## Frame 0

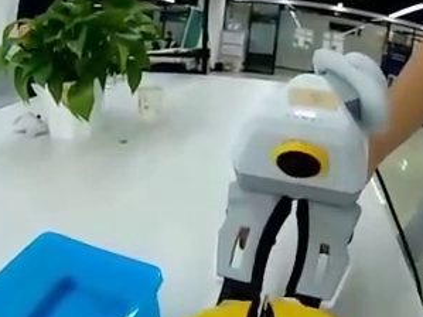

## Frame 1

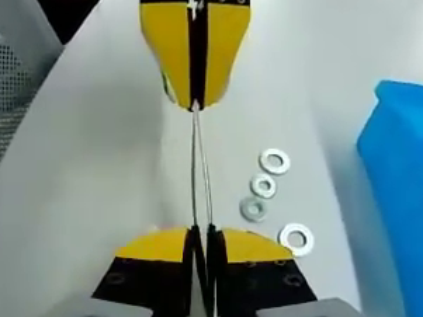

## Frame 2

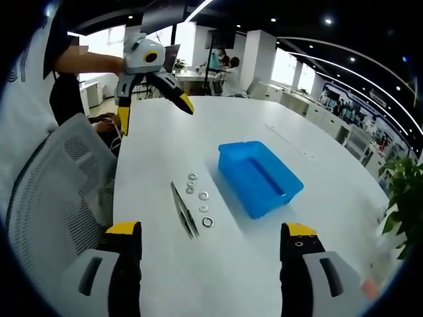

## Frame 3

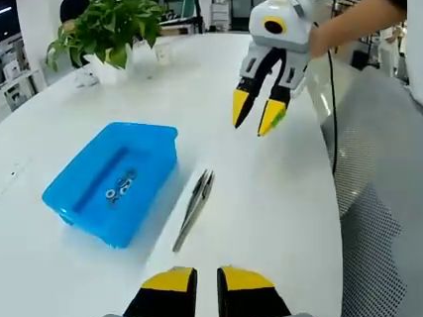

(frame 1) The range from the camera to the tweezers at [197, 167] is 18 cm.
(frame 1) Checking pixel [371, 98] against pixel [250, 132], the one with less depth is pixel [250, 132].
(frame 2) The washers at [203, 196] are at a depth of 26 cm.
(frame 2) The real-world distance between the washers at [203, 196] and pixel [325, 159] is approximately 54 cm.
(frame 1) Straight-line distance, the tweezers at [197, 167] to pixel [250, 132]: 5 cm.
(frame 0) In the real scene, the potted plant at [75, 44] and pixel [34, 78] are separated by 10 cm, point to point.
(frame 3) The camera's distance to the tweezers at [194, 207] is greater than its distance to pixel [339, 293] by 9 cm.
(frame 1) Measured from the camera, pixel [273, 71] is 25 cm away.
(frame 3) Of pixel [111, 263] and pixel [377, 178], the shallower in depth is pixel [111, 263].
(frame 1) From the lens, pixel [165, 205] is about 16 cm away.
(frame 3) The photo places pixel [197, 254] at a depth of 20 cm.
